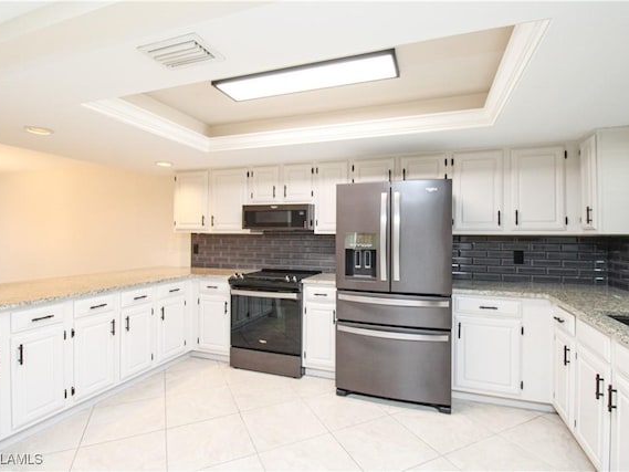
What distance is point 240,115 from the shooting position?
292cm

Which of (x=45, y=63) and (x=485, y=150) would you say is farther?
(x=485, y=150)

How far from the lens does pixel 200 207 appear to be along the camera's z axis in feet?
12.6

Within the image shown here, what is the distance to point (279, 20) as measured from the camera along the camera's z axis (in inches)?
48.0

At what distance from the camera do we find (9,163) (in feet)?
16.0

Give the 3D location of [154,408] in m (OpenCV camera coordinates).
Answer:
(-1.22, 1.31, 2.59)

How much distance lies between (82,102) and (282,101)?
1.29 metres

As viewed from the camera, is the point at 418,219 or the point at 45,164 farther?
the point at 45,164

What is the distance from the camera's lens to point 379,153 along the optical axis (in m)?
3.08

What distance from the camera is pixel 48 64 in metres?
1.53

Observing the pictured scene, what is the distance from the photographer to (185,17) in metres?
1.25

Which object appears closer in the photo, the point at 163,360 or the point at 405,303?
the point at 405,303

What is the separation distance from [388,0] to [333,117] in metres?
1.68

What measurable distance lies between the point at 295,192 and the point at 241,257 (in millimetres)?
1129

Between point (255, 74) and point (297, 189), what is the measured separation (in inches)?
56.5

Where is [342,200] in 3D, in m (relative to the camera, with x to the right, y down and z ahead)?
(0.23, -0.29, 2.77)

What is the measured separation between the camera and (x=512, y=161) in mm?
2776

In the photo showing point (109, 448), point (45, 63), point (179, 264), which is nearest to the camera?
point (45, 63)

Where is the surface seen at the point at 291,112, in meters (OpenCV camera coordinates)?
(-0.19, -1.04, 2.82)

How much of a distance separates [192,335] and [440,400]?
2.49m

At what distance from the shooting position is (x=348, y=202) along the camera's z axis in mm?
2746

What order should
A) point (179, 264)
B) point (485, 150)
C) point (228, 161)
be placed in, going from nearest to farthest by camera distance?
point (485, 150) < point (228, 161) < point (179, 264)

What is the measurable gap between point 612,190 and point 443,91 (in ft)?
4.47
